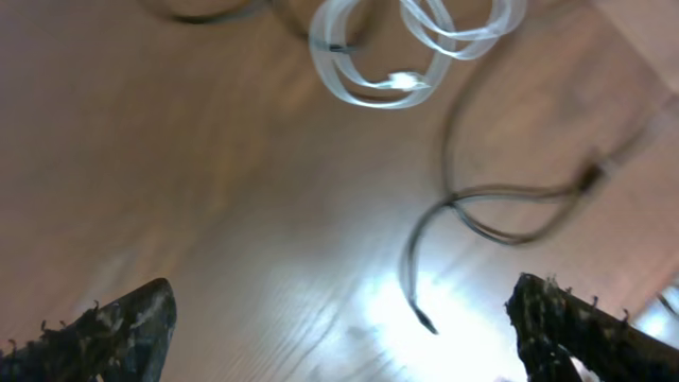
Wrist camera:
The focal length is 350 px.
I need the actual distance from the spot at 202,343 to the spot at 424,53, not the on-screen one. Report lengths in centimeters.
35.9 centimeters

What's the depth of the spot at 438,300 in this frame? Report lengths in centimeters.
36.5 centimeters

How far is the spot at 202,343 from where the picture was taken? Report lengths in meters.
0.349 meters

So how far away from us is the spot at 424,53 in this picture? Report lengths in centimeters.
31.7 centimeters

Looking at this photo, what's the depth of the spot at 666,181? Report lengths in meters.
0.362 meters

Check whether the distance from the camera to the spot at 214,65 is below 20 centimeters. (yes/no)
no

